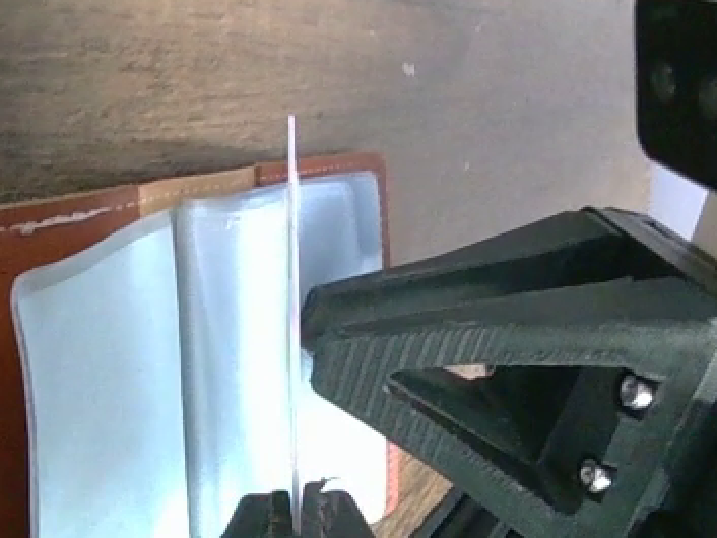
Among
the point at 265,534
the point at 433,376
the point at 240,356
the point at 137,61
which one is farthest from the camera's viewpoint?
the point at 433,376

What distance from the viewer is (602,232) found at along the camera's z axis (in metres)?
0.198

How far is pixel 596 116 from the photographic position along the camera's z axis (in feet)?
1.554

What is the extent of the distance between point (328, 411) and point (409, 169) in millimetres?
88

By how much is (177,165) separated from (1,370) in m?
0.055

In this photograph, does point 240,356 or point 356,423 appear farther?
point 356,423

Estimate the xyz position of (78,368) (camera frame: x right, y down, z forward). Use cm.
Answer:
(-4.5, 1.6, 12.4)

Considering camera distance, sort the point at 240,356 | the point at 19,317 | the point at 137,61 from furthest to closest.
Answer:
the point at 240,356 > the point at 137,61 > the point at 19,317

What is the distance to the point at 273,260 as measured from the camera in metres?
0.169

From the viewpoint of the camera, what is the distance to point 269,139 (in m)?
0.179

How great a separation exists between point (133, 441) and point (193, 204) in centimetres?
4.4

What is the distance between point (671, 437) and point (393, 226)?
0.346 ft

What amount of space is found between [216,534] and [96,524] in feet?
0.108

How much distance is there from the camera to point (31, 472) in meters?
0.118

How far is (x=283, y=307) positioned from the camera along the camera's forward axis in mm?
174

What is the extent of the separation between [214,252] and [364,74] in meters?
0.087

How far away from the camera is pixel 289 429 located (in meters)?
0.177

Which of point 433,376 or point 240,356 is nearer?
point 240,356

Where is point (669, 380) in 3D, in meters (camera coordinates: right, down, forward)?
(0.060, 0.022, 0.160)

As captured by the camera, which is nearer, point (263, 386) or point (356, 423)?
point (263, 386)

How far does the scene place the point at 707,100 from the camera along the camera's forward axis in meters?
0.172

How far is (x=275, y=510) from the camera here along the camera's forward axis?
0.087 meters

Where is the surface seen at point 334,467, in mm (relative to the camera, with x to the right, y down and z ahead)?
(-6, 49, 199)
